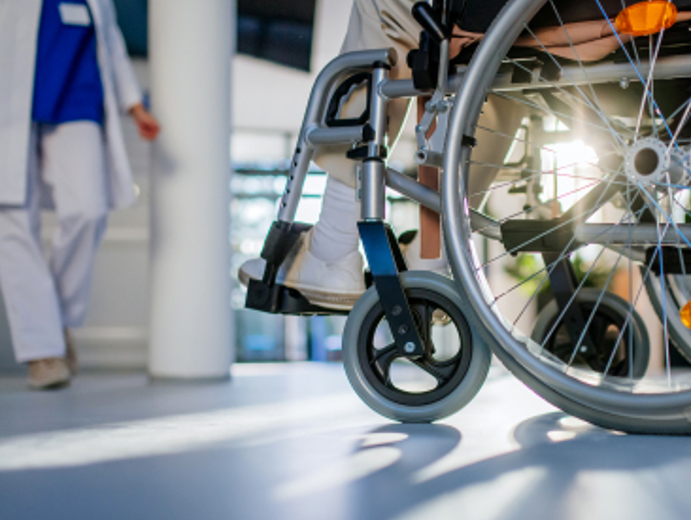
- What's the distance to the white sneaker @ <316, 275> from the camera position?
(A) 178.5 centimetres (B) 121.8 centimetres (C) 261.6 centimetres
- B
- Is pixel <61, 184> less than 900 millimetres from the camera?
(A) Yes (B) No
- B
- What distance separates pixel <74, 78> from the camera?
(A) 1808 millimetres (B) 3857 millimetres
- A
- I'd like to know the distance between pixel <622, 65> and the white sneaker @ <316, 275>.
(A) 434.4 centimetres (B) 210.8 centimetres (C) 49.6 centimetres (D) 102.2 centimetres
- C
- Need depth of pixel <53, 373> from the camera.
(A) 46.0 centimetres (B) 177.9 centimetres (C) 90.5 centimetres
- B
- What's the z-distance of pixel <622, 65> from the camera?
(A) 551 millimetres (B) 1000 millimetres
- B
